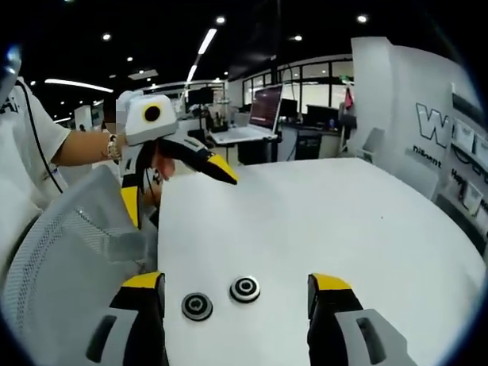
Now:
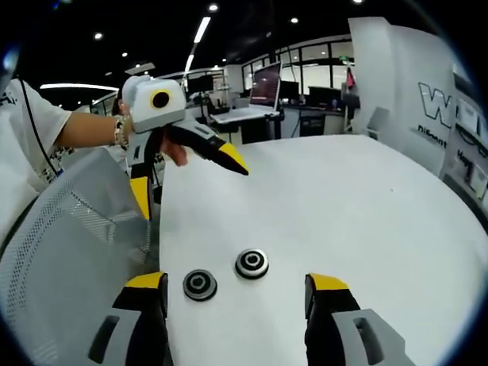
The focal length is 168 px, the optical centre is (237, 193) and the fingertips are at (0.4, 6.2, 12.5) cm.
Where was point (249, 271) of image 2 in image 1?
[242, 296]
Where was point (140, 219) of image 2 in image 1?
[136, 234]
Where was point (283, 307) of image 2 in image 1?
[274, 328]
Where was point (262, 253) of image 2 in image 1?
[254, 280]
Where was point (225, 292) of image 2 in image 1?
[220, 314]
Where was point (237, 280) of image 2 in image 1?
[231, 304]
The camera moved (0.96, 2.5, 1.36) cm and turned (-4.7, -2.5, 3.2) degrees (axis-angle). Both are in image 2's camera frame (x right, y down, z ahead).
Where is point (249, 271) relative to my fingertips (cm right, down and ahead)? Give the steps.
In image 1: (242, 296)
Lens distortion: too large to triangulate
Depth ~ 19.6 cm
Right of the camera ~ 1.6 cm
Down from the camera ~ 9.9 cm
Offset = (right, down, depth) - fingertips = (1.6, 9.9, 19.6) - (0.4, 6.2, 12.5) = (1.2, 3.7, 7.1) cm
Between the fingers? no
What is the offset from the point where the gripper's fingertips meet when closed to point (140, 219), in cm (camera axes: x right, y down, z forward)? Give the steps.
In image 1: (136, 234)
Lens distortion: too large to triangulate
Depth ~ 29.0 cm
Right of the camera ~ -19.2 cm
Down from the camera ~ 5.2 cm
Offset = (right, down, depth) - fingertips = (-19.2, 5.2, 29.0) - (0.4, 6.2, 12.5) = (-19.6, -1.0, 16.5) cm
Between the fingers? no
